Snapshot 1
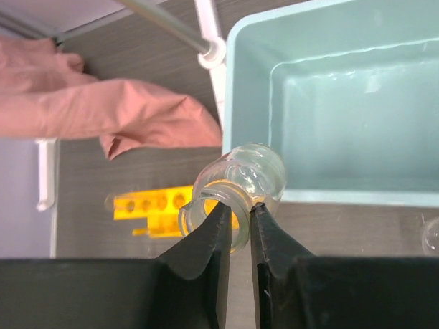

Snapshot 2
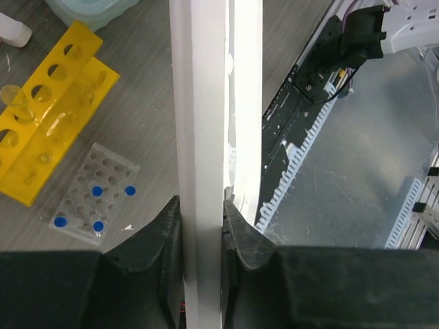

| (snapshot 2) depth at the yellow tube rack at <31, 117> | 13 in |
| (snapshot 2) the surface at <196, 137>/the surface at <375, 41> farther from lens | the surface at <375, 41> |
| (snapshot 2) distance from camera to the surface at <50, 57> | 13 in |
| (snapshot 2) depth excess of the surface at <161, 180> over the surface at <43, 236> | 3 in |
